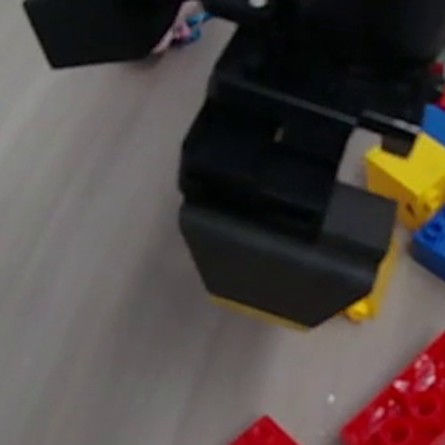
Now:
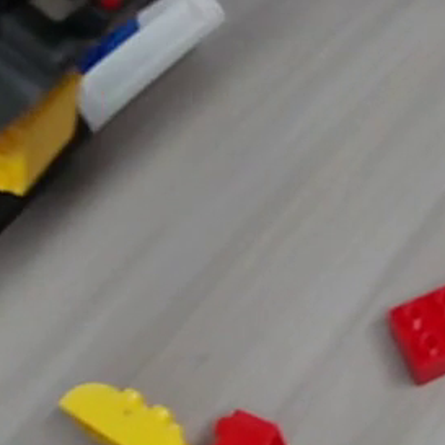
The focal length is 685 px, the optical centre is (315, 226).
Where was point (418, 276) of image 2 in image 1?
[208, 432]
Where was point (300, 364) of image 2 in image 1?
out of view
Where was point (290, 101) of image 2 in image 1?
[43, 270]
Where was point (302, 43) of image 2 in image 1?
[42, 198]
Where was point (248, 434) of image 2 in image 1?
out of view
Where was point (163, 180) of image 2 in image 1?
out of view
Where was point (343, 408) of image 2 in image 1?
out of view
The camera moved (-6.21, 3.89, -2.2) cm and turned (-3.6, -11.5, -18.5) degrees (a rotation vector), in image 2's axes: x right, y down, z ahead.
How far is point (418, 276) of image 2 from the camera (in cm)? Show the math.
Same point in image 1: (208, 432)
Lens distortion: too large to triangulate
Depth by eye ≈ 32.5 cm
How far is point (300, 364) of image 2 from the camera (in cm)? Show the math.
Same point in image 1: out of view, so can't triangulate
Depth by eye ≈ 30.3 cm
